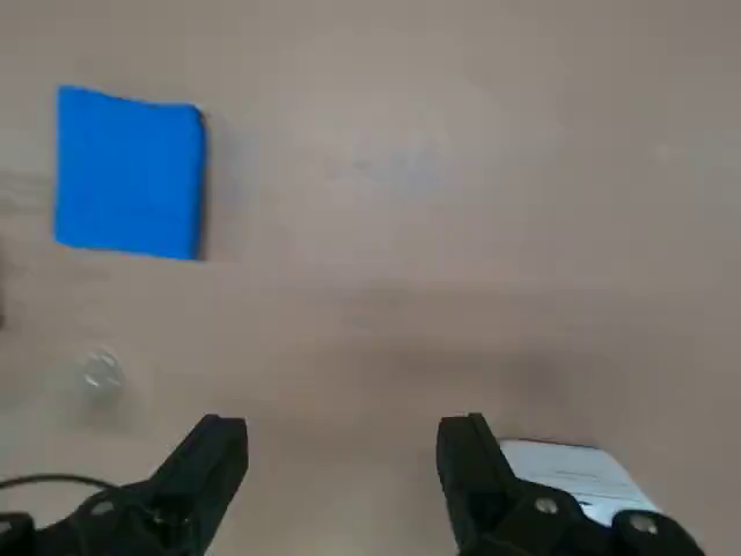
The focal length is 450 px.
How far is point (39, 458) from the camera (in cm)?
64.5
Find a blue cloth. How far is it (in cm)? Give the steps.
Position in the image: (132, 156)
Opposite edges: (121, 250), (134, 101)
Apparent span = sqrt((134 - 121)^2 + (250 - 101)^2) = 150 px
Actual span ≈ 17.7 cm
Distance = focal length * actual span / apparent span = 450 * 17.7 / 150 = 53.1 cm
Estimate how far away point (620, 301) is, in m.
0.529
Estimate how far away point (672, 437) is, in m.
0.544
